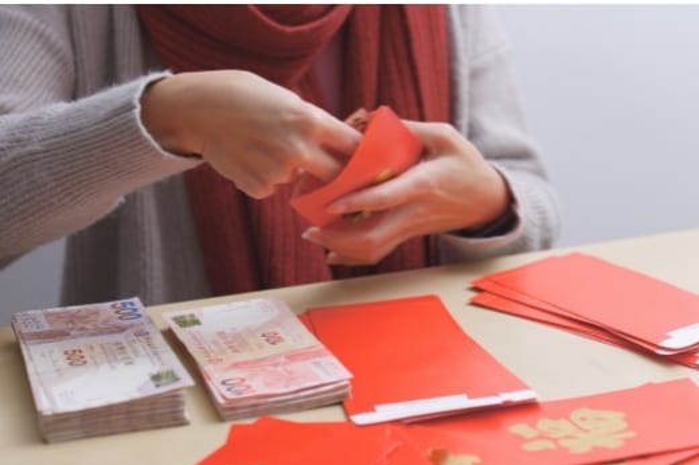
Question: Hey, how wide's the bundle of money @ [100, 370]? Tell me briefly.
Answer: Around 77 mm across.

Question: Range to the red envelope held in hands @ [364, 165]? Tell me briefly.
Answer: Looks like 1080 mm.

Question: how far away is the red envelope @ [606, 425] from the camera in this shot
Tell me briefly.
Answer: That's 937 mm.

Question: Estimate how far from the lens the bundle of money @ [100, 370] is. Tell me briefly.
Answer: Looks like 973 mm.

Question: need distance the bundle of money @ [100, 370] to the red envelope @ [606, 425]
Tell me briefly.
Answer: Straight line: 269 mm.

